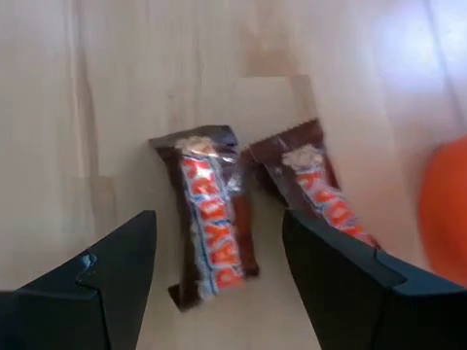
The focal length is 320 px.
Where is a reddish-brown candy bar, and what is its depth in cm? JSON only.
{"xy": [196, 151], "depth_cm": 13.5}
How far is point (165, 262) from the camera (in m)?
0.142
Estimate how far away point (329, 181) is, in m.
0.143
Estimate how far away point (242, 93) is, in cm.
16.6
